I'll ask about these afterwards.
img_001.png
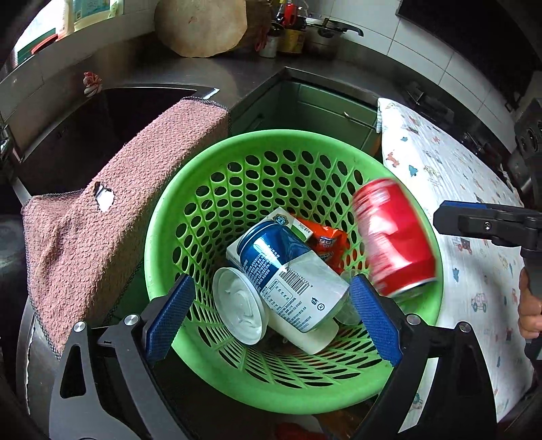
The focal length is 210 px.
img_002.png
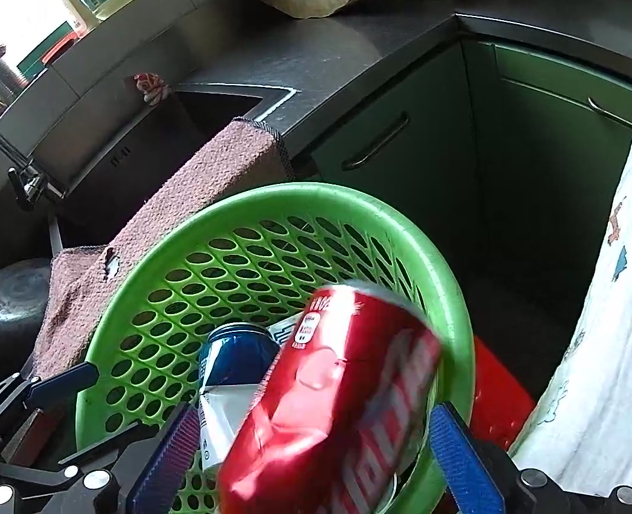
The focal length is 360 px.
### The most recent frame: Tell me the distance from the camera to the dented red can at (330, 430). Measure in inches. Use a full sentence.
Relative to the camera, the dented red can at (330, 430) sits at a depth of 4.3 inches.

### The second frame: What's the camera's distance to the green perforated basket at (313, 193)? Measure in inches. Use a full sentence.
The estimated depth of the green perforated basket at (313, 193) from the camera is 9.5 inches.

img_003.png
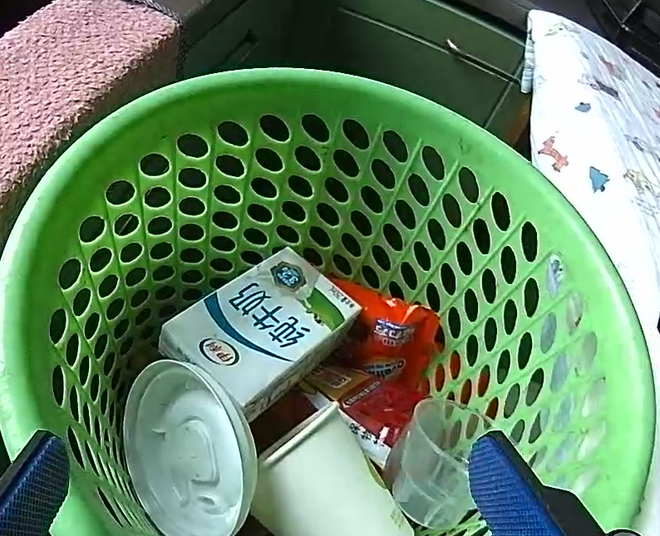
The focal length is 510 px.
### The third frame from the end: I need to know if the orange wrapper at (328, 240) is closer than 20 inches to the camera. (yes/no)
yes

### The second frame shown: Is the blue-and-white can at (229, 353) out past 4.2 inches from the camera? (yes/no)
yes

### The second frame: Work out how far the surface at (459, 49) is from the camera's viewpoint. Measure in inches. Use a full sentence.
The depth of the surface at (459, 49) is 18.8 inches.

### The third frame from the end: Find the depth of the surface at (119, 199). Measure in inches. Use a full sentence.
The distance between the lens and the surface at (119, 199) is 6.8 inches.

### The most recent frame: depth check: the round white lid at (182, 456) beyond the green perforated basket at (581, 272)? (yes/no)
no

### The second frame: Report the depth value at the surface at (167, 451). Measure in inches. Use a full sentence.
The estimated depth of the surface at (167, 451) from the camera is 3.2 inches.

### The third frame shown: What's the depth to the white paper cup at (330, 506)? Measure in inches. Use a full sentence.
The z-distance from the camera to the white paper cup at (330, 506) is 8.6 inches.

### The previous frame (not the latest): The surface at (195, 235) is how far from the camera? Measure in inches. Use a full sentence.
The surface at (195, 235) has a depth from the camera of 11.0 inches.

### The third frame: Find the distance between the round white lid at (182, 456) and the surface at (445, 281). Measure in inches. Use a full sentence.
The direct distance between the round white lid at (182, 456) and the surface at (445, 281) works out to 7.5 inches.

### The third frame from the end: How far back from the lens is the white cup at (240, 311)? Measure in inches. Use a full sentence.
The white cup at (240, 311) sits 7.7 inches from the camera.

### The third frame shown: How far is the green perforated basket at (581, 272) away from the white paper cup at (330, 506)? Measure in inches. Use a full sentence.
In the real scene, the green perforated basket at (581, 272) and the white paper cup at (330, 506) are separated by 6.6 inches, point to point.

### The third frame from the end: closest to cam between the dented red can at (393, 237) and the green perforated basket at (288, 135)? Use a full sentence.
Of the green perforated basket at (288, 135) and the dented red can at (393, 237), the one nearer the lens is the dented red can.

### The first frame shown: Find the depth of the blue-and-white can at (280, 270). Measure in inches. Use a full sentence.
Measured from the camera, the blue-and-white can at (280, 270) is 6.9 inches away.

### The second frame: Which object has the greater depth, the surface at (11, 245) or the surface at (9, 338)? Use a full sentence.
Of the surface at (11, 245) and the surface at (9, 338), the more remote from the camera is the surface at (11, 245).

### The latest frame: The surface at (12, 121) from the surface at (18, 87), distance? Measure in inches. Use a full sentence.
Going straight from the surface at (12, 121) to the surface at (18, 87) covers 1.2 inches.

